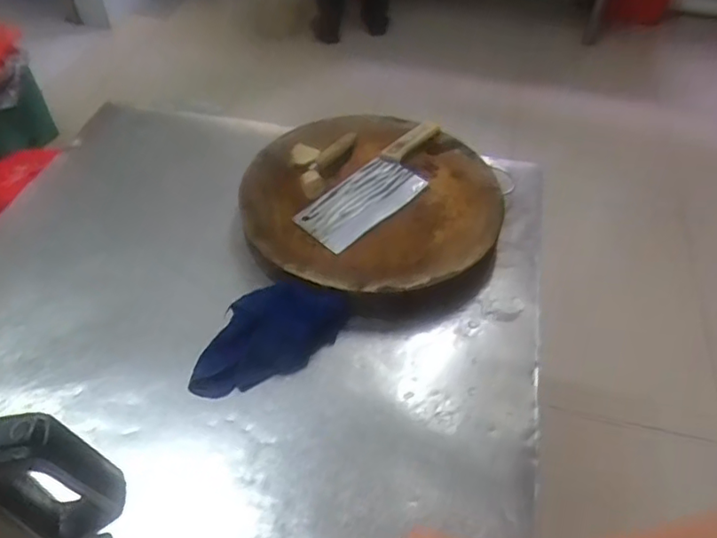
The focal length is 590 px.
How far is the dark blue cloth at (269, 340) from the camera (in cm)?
71.2
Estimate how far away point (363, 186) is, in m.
0.838
